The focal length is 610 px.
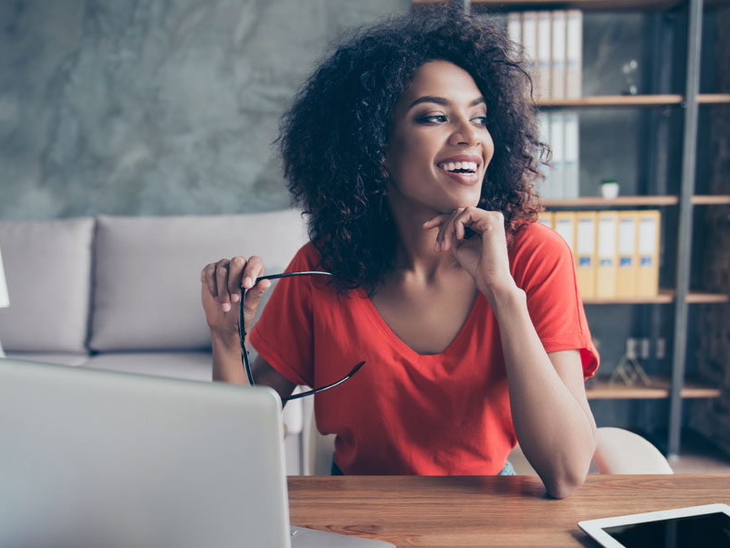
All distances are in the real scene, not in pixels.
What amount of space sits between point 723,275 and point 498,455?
1.97 m

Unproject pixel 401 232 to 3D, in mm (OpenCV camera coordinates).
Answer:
(67, -79, 1161)

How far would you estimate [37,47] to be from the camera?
8.97 ft

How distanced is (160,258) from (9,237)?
685 mm

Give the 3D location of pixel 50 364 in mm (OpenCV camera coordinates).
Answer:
(-240, 69, 460)

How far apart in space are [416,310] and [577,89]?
1.69 m

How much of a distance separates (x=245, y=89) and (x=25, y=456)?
8.22ft

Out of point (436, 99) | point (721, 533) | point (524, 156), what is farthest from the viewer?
point (524, 156)

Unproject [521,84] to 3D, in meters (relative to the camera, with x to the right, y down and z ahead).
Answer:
(0.31, -0.38, 1.23)

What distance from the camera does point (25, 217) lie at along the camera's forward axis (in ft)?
9.28

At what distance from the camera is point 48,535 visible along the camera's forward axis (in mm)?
487

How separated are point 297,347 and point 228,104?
1951 mm

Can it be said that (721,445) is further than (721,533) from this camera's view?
Yes

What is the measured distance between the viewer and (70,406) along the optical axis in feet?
1.48

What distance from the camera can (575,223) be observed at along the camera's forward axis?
7.74 feet

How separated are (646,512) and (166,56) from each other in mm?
2692

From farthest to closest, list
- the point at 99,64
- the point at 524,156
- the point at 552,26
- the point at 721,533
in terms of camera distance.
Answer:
the point at 99,64 > the point at 552,26 > the point at 524,156 > the point at 721,533

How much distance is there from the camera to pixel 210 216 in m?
2.62

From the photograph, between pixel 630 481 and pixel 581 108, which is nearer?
pixel 630 481

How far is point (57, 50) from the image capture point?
8.97ft

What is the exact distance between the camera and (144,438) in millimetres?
440

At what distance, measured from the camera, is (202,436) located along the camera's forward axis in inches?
16.9

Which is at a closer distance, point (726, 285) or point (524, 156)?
point (524, 156)
